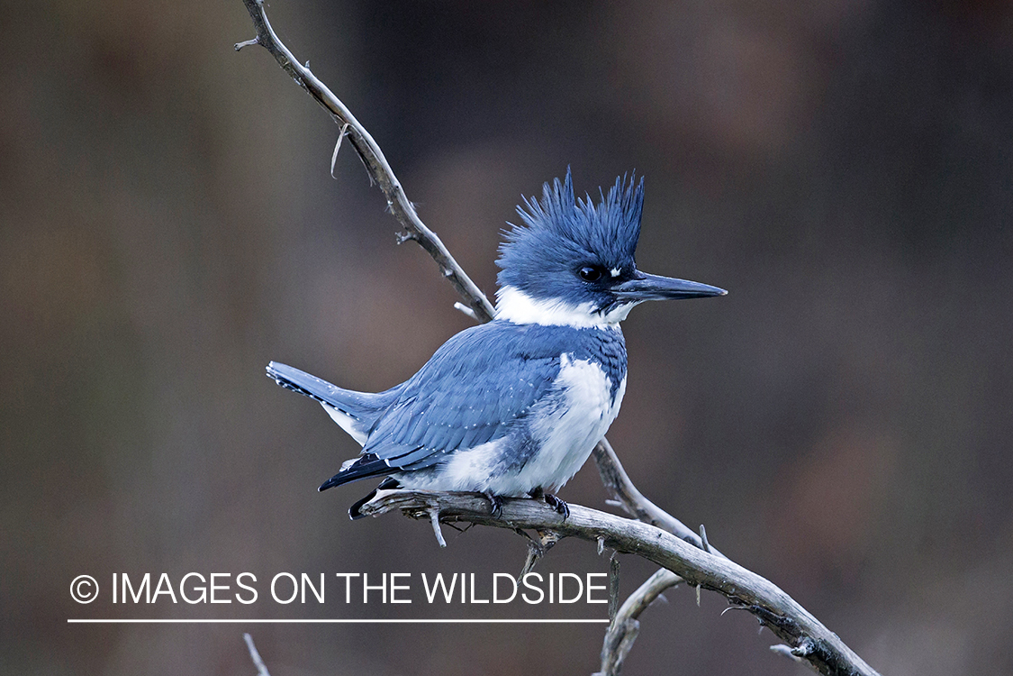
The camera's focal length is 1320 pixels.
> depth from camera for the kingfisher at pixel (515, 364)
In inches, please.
27.1 in
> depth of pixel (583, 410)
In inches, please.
26.4 in
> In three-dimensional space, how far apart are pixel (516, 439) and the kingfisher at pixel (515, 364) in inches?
1.7 in
